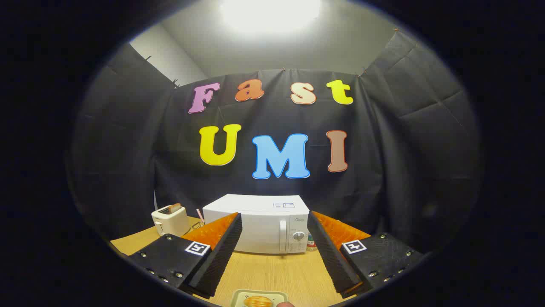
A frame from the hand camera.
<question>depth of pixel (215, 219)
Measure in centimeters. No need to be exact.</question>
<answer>42 centimeters.</answer>
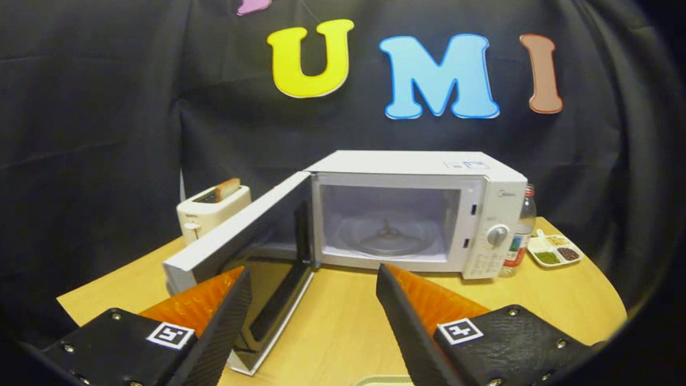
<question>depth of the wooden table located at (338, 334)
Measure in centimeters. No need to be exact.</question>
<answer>35 centimeters.</answer>
